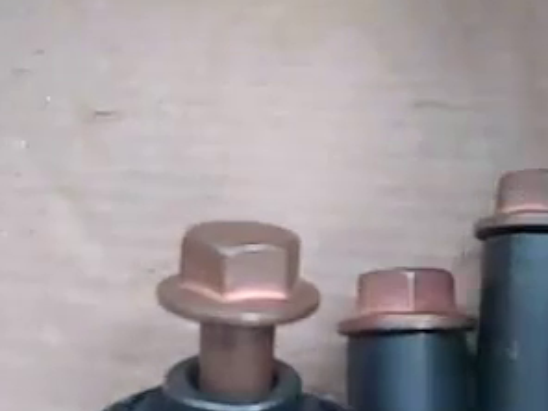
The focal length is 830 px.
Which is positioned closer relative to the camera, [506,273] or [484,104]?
[506,273]

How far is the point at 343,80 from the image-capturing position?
0.503ft

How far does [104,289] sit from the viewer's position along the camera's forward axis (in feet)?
0.494

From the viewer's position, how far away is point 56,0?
0.552ft

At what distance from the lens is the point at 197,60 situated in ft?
0.521

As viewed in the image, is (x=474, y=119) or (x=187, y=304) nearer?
(x=187, y=304)

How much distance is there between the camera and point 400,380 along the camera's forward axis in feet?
0.404

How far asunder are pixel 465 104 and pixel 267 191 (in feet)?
0.127

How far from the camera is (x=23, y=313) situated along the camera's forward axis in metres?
0.152

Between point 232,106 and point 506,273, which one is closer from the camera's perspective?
point 506,273

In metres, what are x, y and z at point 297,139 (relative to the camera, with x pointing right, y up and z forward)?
(0.004, 0.012, 0.152)

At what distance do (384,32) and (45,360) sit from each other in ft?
0.277

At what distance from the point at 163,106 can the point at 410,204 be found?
49mm

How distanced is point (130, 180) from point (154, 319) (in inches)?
1.03

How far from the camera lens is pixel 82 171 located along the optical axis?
15.8 centimetres

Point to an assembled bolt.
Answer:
(237,276)

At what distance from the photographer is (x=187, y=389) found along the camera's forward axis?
0.109 meters

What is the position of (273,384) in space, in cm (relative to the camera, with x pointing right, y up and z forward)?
(0.0, -2.4, 11.3)
